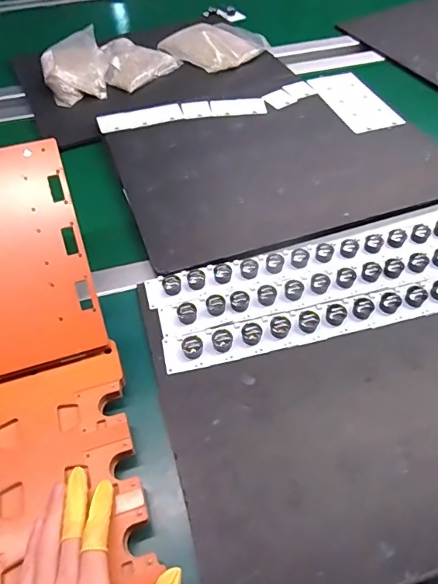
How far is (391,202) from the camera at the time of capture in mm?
615

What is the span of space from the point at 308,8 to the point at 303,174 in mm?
913

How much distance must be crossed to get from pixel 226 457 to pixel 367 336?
0.674 feet

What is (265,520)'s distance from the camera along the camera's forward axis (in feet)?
1.260

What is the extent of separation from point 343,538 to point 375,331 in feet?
0.712

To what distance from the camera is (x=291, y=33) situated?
1.337 metres

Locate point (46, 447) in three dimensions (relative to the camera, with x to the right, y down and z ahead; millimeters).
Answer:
(-157, 141, 395)

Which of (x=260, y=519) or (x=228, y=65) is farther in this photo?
(x=228, y=65)

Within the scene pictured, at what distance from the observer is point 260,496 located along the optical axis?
394 mm

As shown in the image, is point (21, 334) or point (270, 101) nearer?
point (21, 334)

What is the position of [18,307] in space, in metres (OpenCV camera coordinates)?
(-0.200, 0.016, 0.433)

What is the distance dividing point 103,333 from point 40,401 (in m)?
0.088

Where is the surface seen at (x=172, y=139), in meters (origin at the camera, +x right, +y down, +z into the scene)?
(-0.075, -0.247, 0.708)

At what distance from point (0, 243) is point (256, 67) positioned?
654 mm

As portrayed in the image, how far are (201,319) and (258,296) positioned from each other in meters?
0.074

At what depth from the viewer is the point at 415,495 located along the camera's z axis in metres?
0.398

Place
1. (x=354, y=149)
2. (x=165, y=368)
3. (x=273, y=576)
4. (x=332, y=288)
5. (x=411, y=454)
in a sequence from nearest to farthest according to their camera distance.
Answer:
(x=273, y=576), (x=411, y=454), (x=165, y=368), (x=332, y=288), (x=354, y=149)

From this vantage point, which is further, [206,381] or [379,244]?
[379,244]

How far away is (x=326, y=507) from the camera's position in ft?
1.278

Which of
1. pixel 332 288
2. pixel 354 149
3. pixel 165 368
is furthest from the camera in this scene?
pixel 354 149

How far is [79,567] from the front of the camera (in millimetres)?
315

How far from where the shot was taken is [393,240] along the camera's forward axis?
577mm

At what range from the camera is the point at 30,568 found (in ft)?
1.067
